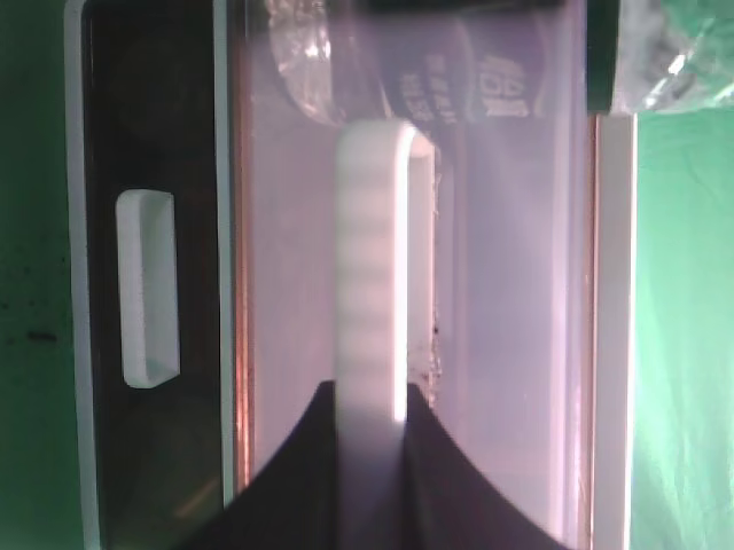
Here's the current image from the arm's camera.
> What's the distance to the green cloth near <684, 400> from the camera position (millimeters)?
about 448 millimeters
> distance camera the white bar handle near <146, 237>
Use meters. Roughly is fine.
about 0.29 meters
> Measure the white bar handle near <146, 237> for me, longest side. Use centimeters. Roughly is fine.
about 10 centimeters
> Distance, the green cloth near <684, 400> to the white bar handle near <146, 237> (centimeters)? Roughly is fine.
about 42 centimeters
